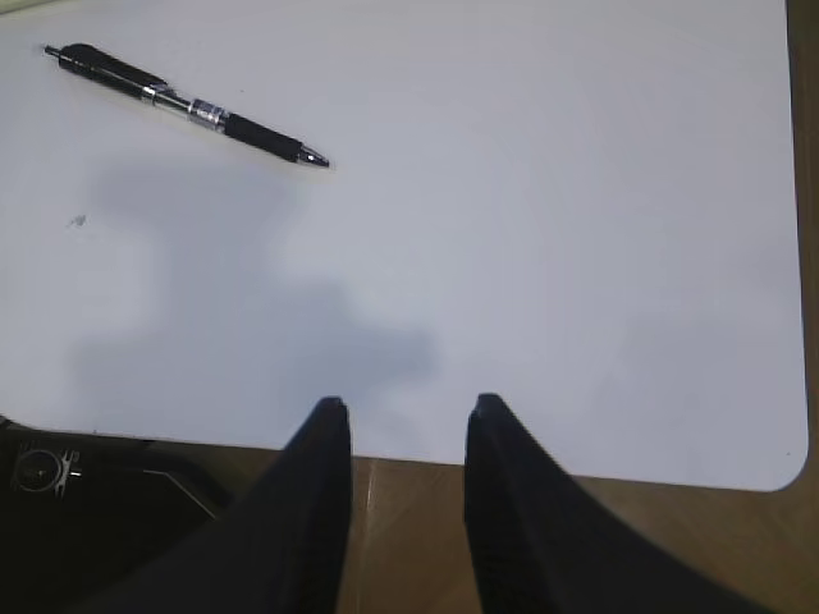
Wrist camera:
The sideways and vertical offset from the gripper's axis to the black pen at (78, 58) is 6.1in to the left and 1.8in up.
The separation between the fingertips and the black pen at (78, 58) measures 11.0in.
